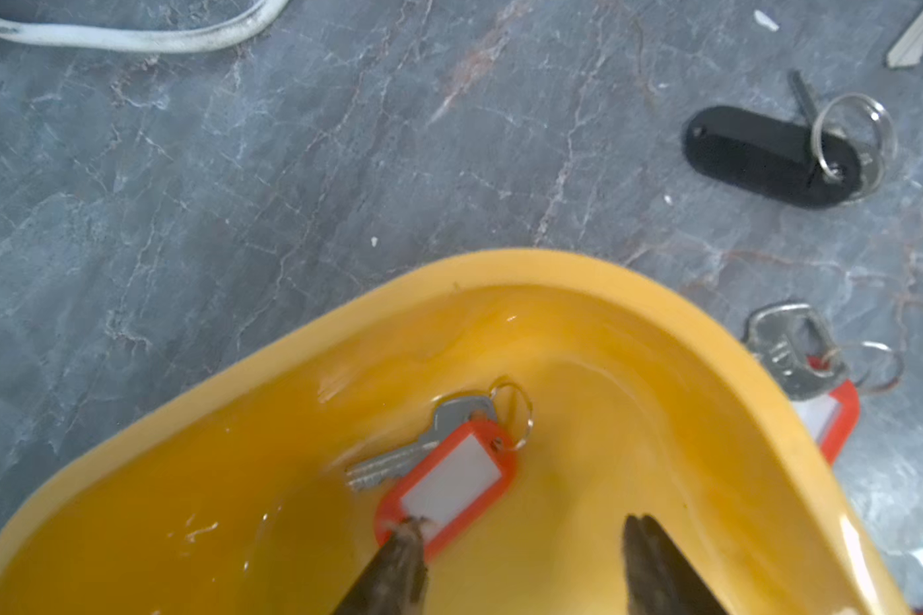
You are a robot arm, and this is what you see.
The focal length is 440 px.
Projected onto the approach axis, the distance from the fingertips to the red-tagged key at pixel x=450, y=481 comes to 2.8 cm.
For the fingers to line up with the red-tagged key at pixel x=450, y=481, the hand should shift 2.2 cm to the left.
